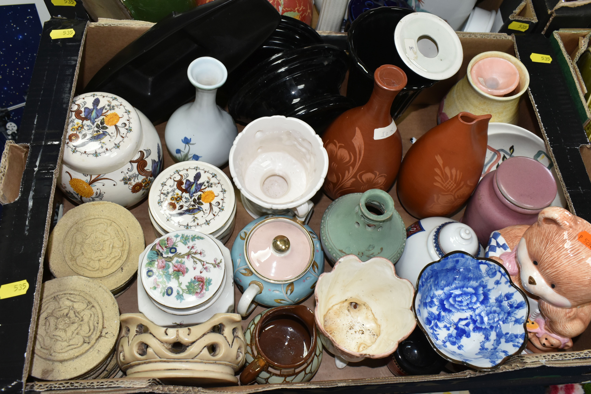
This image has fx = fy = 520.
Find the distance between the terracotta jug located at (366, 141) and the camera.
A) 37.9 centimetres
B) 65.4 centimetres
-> B
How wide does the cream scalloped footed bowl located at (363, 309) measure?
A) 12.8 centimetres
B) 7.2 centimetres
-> A
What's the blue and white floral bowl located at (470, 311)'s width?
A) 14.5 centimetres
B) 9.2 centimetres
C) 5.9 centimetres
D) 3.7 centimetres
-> A
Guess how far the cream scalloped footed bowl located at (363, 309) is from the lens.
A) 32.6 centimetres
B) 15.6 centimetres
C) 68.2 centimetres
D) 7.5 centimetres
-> C
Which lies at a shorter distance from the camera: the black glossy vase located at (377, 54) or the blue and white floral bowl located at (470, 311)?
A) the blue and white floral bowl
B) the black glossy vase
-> A
